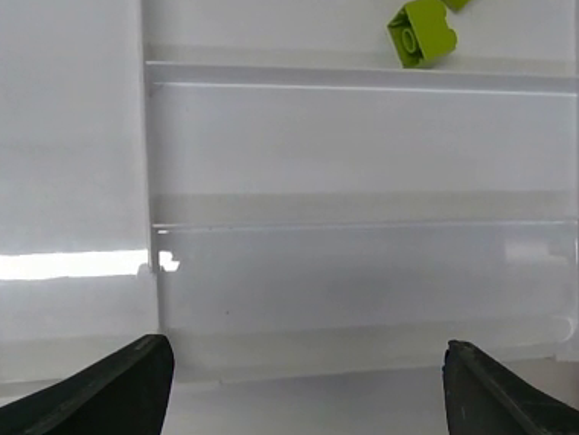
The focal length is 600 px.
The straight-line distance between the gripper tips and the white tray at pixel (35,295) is 22 centimetres.
